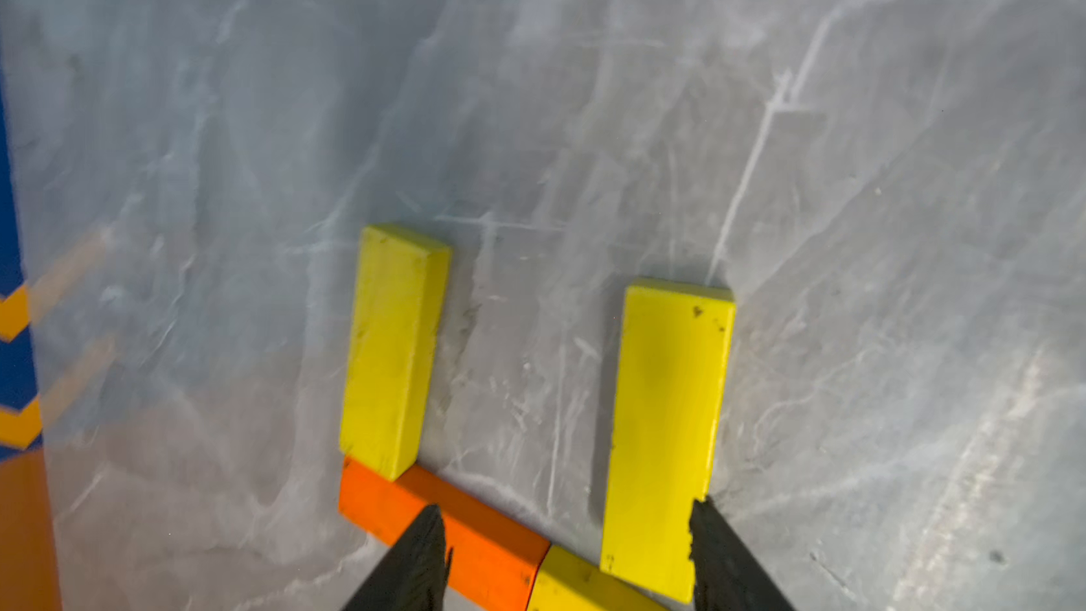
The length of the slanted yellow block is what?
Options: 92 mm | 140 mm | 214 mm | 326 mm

92 mm

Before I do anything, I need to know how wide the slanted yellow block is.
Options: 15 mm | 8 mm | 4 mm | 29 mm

29 mm

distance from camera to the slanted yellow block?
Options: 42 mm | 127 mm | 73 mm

127 mm

